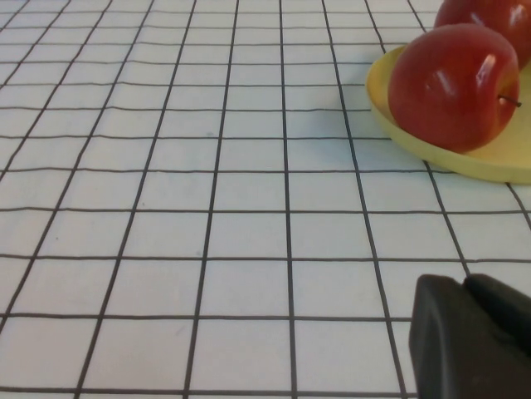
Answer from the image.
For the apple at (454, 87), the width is 3.3 in.
